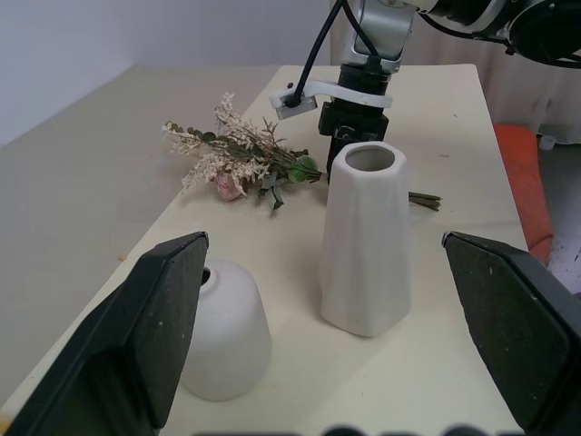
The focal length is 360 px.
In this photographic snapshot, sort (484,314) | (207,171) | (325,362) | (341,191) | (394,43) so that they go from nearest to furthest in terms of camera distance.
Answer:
1. (484,314)
2. (341,191)
3. (325,362)
4. (394,43)
5. (207,171)

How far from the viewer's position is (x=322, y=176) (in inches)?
16.83

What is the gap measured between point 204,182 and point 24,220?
8.70 inches

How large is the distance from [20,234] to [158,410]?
1.472 feet

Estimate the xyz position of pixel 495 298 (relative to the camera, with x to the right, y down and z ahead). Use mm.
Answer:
(45, 17, 79)

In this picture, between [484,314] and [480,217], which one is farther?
[480,217]

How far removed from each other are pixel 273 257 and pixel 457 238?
26.5 cm

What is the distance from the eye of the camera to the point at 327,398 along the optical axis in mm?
247

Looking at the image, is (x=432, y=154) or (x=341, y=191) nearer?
(x=341, y=191)

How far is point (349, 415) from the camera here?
0.237 meters

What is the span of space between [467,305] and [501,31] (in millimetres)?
319

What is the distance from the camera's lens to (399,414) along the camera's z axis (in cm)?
23.4

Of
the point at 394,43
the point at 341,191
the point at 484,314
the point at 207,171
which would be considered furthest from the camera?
the point at 207,171

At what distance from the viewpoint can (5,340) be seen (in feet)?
1.004

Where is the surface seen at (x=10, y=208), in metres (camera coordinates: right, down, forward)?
(-0.359, -0.014, 0.451)

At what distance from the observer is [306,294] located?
1.016 ft

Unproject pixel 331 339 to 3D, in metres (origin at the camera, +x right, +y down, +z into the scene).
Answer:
(0.031, 0.093, 0.278)

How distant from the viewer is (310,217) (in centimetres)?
38.8

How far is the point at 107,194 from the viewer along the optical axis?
0.456m

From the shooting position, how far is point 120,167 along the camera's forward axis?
1.651ft

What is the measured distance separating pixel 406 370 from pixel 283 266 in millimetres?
138

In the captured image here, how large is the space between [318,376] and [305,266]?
0.103m
